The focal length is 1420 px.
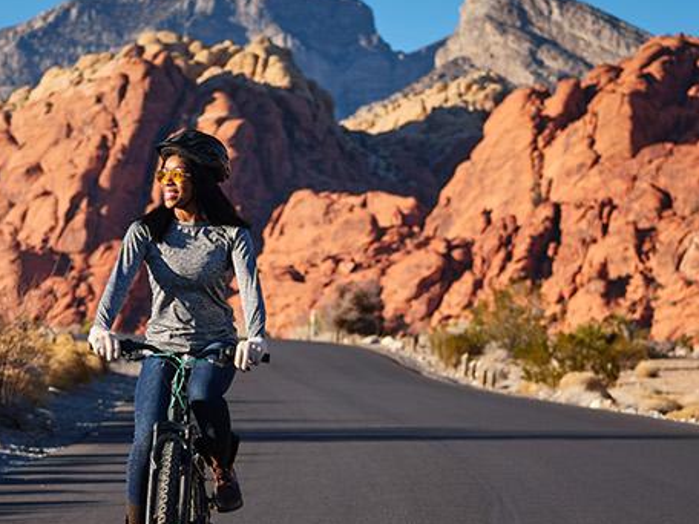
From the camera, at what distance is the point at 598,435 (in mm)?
20200

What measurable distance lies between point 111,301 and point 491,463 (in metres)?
9.10

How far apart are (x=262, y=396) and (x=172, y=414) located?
22.9 m

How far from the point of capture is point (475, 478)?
1334 centimetres

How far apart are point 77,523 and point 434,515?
2.62 m

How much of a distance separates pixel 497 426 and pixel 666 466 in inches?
259

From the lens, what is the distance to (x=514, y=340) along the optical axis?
176ft

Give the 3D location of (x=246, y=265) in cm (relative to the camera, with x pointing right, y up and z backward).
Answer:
(-48, -2, -660)

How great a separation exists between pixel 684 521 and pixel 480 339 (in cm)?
4408

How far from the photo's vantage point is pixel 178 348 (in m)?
6.52

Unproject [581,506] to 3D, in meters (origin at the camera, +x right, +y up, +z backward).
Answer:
(1.80, -1.91, -11.19)

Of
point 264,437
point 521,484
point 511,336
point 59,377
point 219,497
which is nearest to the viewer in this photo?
point 219,497

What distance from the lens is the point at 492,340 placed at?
54695 mm

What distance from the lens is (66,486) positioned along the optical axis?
1244 centimetres

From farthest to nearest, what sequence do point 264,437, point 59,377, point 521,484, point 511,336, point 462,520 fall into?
point 511,336
point 59,377
point 264,437
point 521,484
point 462,520

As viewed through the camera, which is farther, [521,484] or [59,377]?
[59,377]

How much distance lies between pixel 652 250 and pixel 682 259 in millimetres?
2355

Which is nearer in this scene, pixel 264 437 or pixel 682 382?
pixel 264 437

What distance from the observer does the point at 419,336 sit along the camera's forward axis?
7577 cm

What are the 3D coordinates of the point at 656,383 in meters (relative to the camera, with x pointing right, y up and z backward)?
(8.77, -3.50, -41.31)

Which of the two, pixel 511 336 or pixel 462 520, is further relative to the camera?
pixel 511 336

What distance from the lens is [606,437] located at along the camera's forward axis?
1989cm

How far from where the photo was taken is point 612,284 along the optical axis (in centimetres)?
7992
